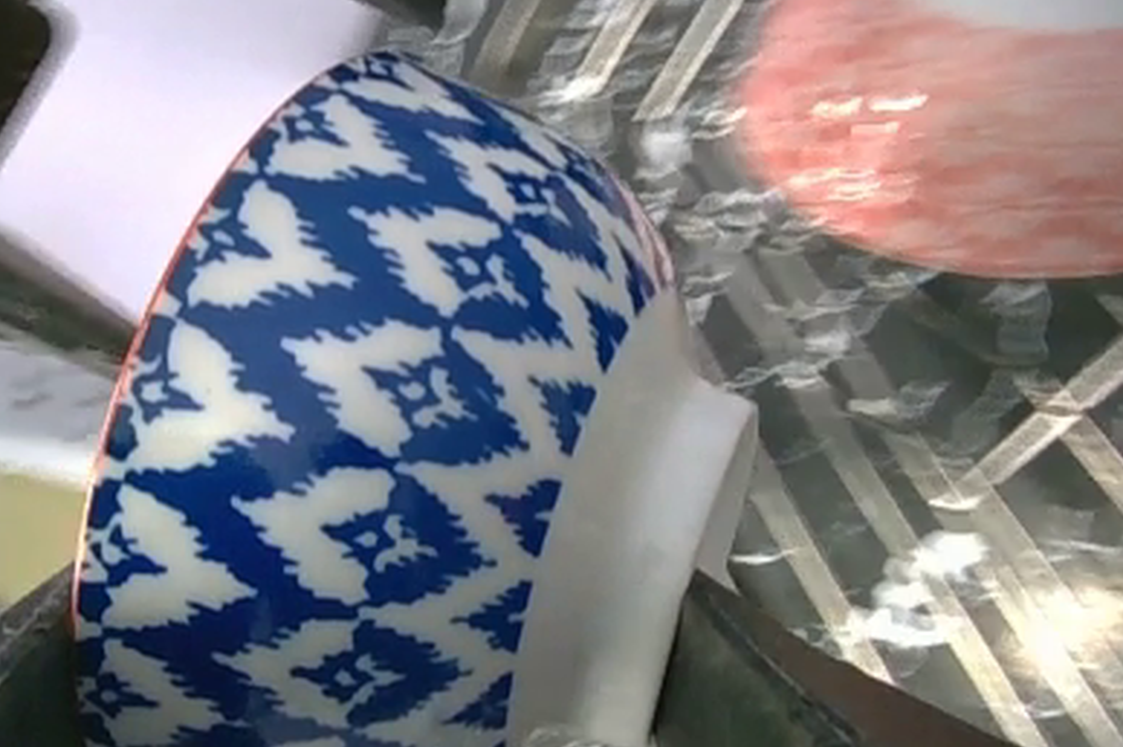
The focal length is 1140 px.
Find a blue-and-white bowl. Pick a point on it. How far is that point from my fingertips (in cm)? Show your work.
Where the fingertips would meet: pixel (385, 583), depth ≈ 14.9 cm
Blue-and-white bowl: pixel (424, 464), depth ≈ 11.4 cm
Forward = object depth - fingertip depth = 11.4 - 14.9 = -3.5 cm
Right of the fingertips ≈ 0.4 cm
Down from the fingertips ≈ -1.6 cm
Total distance = sqrt(forward^2 + right^2 + down^2) = sqrt((-3.5)^2 + 0.4^2 + (-1.6)^2) = 3.9 cm
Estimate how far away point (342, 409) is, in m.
0.112
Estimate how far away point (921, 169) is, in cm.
23.3
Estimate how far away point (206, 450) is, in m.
0.112
